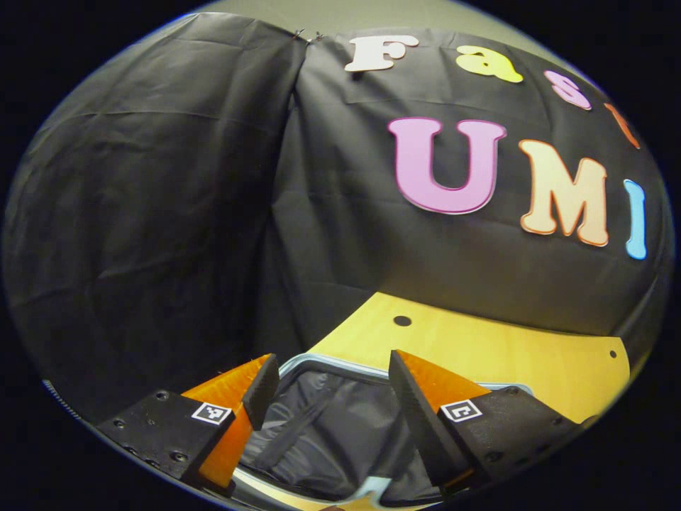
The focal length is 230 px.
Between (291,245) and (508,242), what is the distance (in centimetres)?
68.8

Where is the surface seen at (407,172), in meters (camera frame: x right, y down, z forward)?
(0.183, -0.258, 0.563)

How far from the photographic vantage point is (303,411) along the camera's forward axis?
27.0 cm

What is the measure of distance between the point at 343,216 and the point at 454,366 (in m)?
0.580

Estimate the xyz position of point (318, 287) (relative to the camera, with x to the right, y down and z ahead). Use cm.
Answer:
(-8.0, 13.3, 83.0)

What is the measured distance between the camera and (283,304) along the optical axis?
86.7 centimetres

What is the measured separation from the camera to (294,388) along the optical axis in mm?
320

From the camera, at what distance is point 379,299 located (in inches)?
28.19

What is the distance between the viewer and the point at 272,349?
0.857 metres

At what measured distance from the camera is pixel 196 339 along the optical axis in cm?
54.3

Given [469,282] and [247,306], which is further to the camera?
[247,306]

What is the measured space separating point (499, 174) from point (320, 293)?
735mm

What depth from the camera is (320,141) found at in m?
0.665

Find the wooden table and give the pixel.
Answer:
(518, 348)

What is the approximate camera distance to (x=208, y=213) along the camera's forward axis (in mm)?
526

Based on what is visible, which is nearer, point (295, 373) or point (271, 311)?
point (295, 373)

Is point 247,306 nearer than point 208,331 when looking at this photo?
No

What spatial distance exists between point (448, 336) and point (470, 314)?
13.9 cm

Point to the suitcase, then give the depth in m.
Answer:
(334,426), 0.244 m
